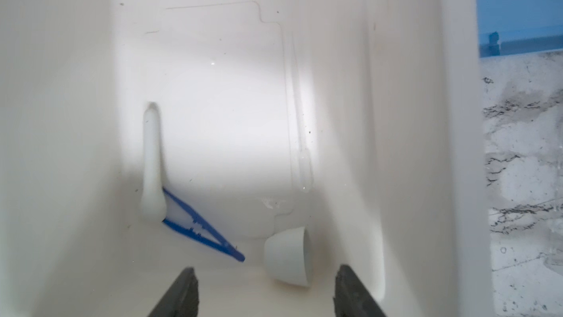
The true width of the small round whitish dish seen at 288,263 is 0.04 m.
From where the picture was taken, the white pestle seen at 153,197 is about 0.26 m away.
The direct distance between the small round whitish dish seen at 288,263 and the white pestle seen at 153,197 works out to 0.14 m.
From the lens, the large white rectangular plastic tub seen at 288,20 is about 0.26 m away.
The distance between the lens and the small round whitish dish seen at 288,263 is 0.23 m.
